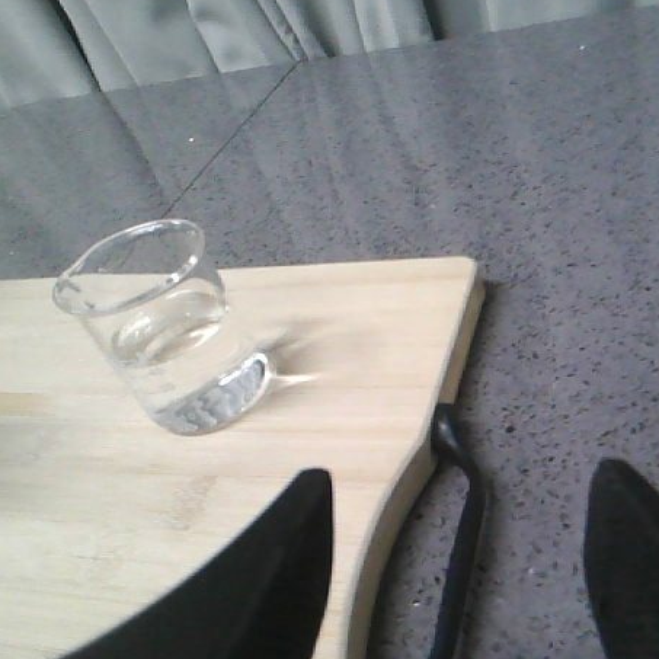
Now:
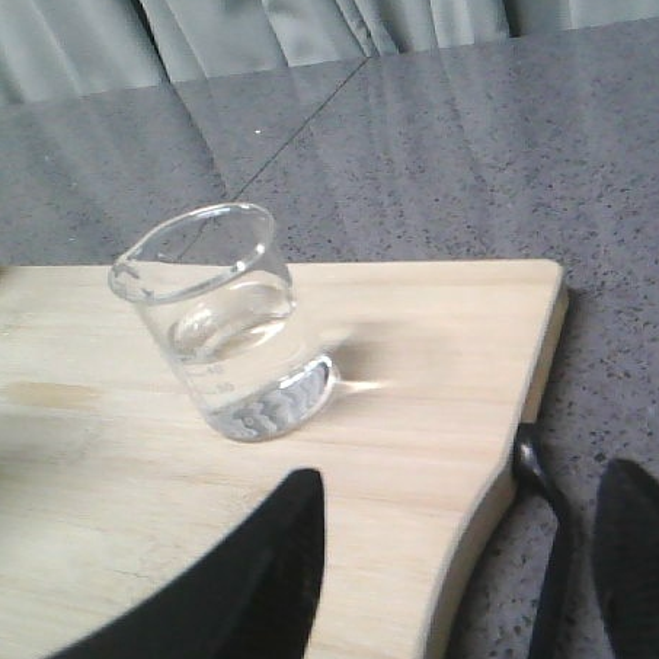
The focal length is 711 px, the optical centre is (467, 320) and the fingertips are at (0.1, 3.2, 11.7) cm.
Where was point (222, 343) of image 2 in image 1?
[163, 347]
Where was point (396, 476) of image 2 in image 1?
[327, 456]
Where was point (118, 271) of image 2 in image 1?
[61, 287]
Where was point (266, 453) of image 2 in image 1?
[208, 443]
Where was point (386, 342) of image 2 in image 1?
[317, 338]
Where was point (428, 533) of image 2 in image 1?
[355, 503]
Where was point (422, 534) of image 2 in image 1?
[350, 504]
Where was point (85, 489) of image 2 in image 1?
[41, 486]
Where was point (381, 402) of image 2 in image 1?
[313, 392]
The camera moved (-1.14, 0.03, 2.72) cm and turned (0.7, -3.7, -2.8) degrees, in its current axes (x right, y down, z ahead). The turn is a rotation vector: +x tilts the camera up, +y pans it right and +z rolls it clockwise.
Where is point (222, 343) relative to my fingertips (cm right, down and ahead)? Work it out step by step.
In image 1: (163, 347)
Lens distortion: small
With the camera's turn undone = (163, 347) rotated by (-0.7, 3.7, 2.8) degrees = (215, 342)
Shift in x = 215 − 222 = -7 px, too small to triangulate
Estimated depth ≈ 20.2 cm
Right of the camera = (x − centre x) × depth / focal length = (222 − 467) × 20.2 / 711 = -7.0 cm
Down from the camera = (y − centre y) × depth / focal length = (343 − 320) × 20.2 / 711 = 0.7 cm
Offset = (right, down, depth) − fingertips = (-7.0, 0.7, 20.2) − (0.1, 3.2, 11.7) = (-7.1, -2.5, 8.5) cm
Is that point where the fingertips would close? no
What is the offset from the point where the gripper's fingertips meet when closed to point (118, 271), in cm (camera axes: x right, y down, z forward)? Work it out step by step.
In image 1: (61, 287)
Lens distortion: small
With the camera's turn undone = (61, 287) rotated by (-0.7, 3.7, 2.8) degrees = (122, 279)
Shift in y = 279 − 271 = 8 px, too small to triangulate
Estimated depth ≈ 20.3 cm
Right of the camera = (x − centre x) × depth / focal length = (118 − 467) × 20.3 / 711 = -10.0 cm
Down from the camera = (y − centre y) × depth / focal length = (271 − 320) × 20.3 / 711 = -1.4 cm
Offset = (right, down, depth) − fingertips = (-10.0, -1.4, 20.3) − (0.1, 3.2, 11.7) = (-10.1, -4.6, 8.6) cm
Is that point where the fingertips would close? no
